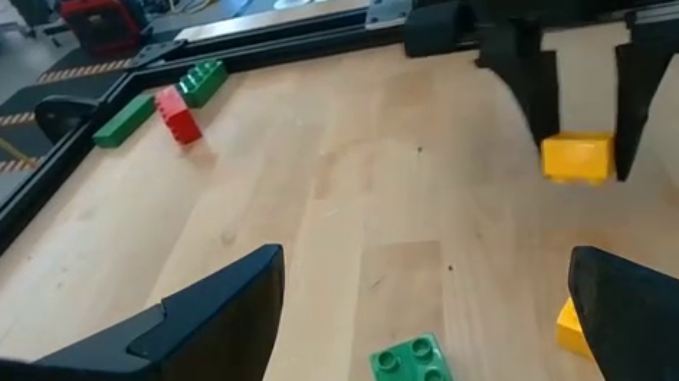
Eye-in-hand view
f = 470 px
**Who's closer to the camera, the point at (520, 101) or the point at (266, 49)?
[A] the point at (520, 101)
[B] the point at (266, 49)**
[A]

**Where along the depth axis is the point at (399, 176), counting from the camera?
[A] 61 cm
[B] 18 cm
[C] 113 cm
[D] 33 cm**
[D]

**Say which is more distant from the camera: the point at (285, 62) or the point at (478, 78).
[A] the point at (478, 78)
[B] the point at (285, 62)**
[B]

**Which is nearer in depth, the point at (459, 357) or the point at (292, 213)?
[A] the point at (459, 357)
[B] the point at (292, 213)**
[A]

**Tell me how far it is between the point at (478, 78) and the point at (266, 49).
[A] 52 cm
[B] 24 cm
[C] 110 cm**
[B]

